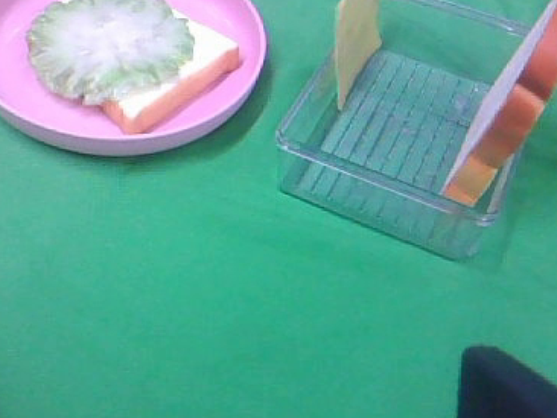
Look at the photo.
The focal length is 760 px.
(1) Nearer to camera: point <308, 263>, or point <382, 134>? Answer in a sentence.
Solution: Of point <308, 263> and point <382, 134>, the lower depth value goes to point <308, 263>.
(2) How far into the scene is point <335, 336>, counting from the camera? I need it in m. Answer in a sentence.
Solution: From the viewpoint of this photo, point <335, 336> is 0.412 m away.
(3) Which is farther out, point <524, 15> or point <279, 140>? Answer in a sentence.
Solution: Of point <524, 15> and point <279, 140>, the one farther from the camera is point <524, 15>.
(4) What is the true 3D distance from point <524, 15> to point <359, 149>? I need it in m. Answer in a sentence.
Solution: The segment joining point <524, 15> and point <359, 149> has a length of 0.224 m.
(5) From where this photo was taken, how far away is point <375, 125>? I need it in m. Answer in a sentence.
Solution: The distance from the camera to point <375, 125> is 0.527 m.
(6) Work out how far point <359, 149> is from the camera's viewpoint. I need it in m. Answer in a sentence.
Solution: The distance from the camera to point <359, 149> is 0.509 m.
